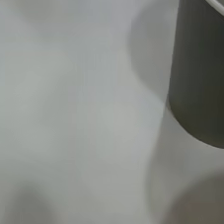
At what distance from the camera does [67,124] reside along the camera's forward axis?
503 mm

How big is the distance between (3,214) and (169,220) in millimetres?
192

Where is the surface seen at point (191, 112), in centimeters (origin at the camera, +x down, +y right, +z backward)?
(0.1, 9.4, -46.5)

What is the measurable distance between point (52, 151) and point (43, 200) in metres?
0.065

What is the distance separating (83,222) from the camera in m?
0.437

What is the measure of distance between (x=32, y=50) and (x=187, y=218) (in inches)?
12.30

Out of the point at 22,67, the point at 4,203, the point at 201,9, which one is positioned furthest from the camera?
the point at 22,67

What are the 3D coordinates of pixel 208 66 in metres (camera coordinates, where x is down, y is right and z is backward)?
(-0.042, 0.092, -0.374)

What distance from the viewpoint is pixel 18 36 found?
57.2 cm

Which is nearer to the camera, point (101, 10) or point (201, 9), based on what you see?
point (201, 9)

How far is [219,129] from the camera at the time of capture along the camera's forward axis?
1.485ft

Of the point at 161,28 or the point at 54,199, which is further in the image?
the point at 161,28

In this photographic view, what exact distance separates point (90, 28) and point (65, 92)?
0.119 metres

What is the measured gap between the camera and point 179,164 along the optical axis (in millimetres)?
483

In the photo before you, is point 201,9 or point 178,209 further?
point 178,209

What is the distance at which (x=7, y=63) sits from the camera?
54.5cm

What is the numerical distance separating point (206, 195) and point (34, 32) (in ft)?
1.099

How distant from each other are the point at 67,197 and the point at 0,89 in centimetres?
17.7

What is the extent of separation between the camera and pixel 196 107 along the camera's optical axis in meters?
0.444

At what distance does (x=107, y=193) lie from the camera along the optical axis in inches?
18.02

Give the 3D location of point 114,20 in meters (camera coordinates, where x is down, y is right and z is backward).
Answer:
(-0.137, 0.003, -0.601)

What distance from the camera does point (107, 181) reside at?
46.6 cm

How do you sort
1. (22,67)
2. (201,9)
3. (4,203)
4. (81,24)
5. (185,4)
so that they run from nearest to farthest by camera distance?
(201,9), (185,4), (4,203), (22,67), (81,24)
